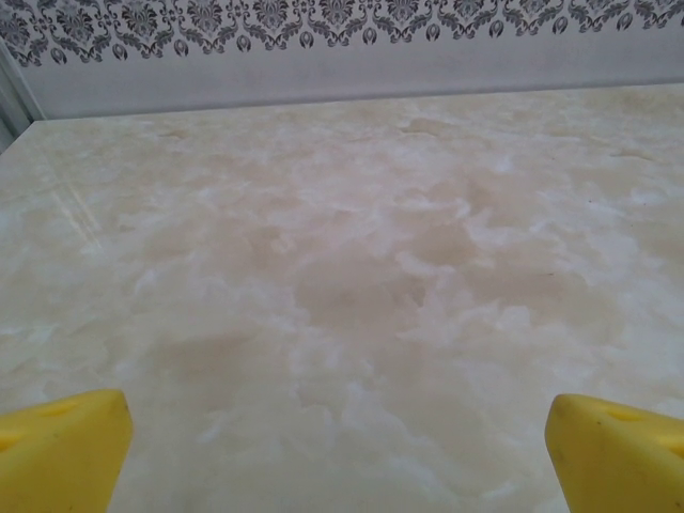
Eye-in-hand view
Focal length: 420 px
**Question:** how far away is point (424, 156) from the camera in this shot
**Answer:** About 32.2cm.

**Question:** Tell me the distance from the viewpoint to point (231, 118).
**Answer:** About 38.2cm.

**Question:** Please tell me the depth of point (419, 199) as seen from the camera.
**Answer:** About 28.6cm.

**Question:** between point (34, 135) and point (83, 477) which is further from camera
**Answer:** Point (34, 135).

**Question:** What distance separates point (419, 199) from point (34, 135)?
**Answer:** About 35.2cm.

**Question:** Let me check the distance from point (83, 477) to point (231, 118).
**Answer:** About 35.1cm.

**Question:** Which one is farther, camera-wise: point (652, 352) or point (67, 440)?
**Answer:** Point (652, 352).

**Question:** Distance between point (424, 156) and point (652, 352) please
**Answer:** About 19.3cm.

